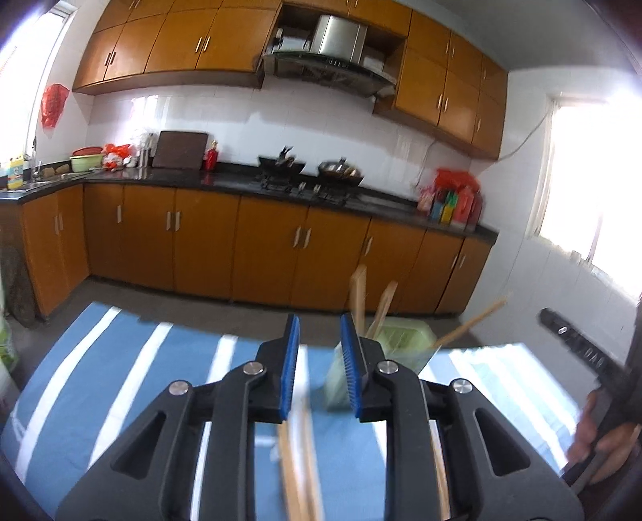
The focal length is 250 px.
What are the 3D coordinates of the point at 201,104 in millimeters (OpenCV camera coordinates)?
(-906, -1203, 1443)

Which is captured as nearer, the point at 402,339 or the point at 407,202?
the point at 402,339

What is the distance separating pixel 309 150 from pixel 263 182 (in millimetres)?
522

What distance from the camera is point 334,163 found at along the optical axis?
4.980ft

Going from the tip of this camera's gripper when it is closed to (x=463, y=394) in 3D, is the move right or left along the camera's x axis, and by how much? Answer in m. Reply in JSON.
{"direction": "right", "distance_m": 0.047}

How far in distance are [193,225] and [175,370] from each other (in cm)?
112.9

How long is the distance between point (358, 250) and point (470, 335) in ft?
4.269

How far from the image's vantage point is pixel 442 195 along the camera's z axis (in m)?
1.928

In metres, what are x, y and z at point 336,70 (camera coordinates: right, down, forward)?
(0.102, -1.196, 1.198)

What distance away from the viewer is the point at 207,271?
139.6 centimetres

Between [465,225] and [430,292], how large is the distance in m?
0.667

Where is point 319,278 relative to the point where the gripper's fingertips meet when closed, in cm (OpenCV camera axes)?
(-0.1, 7.3, 142.2)

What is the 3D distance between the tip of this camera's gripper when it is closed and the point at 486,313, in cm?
23.2

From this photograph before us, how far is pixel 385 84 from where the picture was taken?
1.256 m

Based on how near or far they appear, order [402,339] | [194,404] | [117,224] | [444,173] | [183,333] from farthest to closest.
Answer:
[444,173]
[117,224]
[183,333]
[402,339]
[194,404]

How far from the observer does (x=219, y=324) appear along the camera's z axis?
4.406ft

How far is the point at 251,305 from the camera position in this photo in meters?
1.599

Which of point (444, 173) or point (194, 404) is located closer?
point (194, 404)

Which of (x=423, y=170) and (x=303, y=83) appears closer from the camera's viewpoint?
(x=303, y=83)

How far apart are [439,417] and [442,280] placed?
6.245 feet

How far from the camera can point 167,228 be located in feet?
4.049

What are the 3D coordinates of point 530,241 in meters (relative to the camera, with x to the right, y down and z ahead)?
(1.565, -0.150, 1.332)

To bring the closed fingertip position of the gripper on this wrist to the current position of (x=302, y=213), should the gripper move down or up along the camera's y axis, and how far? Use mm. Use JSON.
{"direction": "up", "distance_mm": 307}

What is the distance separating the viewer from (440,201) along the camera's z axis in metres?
1.940

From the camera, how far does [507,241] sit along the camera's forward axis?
155.9cm

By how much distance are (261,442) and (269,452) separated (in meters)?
0.018

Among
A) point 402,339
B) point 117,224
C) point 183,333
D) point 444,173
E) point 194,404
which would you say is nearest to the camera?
point 194,404
